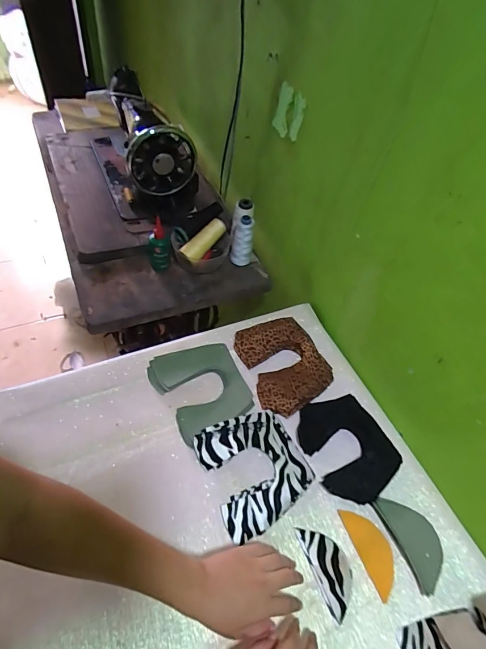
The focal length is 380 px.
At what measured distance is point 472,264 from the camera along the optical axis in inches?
17.51

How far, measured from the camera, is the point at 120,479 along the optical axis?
53.9 cm

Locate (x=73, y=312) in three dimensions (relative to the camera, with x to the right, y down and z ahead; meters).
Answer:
(-0.688, -0.047, 1.534)

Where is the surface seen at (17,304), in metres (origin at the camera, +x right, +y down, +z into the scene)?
(-0.919, -0.080, 1.543)

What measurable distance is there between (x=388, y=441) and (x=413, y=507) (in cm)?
9.6

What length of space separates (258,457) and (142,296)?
38.5 cm

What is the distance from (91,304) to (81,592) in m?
0.458

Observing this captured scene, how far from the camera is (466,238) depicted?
44.2 centimetres

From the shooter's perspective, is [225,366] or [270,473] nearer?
[270,473]

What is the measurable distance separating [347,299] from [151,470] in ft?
1.472

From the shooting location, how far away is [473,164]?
0.410 meters

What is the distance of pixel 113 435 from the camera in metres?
0.575

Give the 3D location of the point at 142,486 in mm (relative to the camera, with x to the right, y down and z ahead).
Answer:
(-144, 230, 539)

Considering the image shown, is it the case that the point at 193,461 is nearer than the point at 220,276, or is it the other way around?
the point at 193,461

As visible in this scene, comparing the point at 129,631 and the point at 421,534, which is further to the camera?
the point at 421,534

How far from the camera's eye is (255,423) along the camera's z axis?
0.595 meters

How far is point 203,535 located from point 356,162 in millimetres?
586

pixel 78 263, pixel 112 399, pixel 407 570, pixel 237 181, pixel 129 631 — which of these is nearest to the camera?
pixel 129 631

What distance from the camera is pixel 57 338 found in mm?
1498

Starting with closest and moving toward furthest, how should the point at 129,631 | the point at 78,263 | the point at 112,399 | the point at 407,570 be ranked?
1. the point at 129,631
2. the point at 407,570
3. the point at 112,399
4. the point at 78,263

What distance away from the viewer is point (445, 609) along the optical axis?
47.9 cm

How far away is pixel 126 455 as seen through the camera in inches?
22.10

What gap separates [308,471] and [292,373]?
168 mm
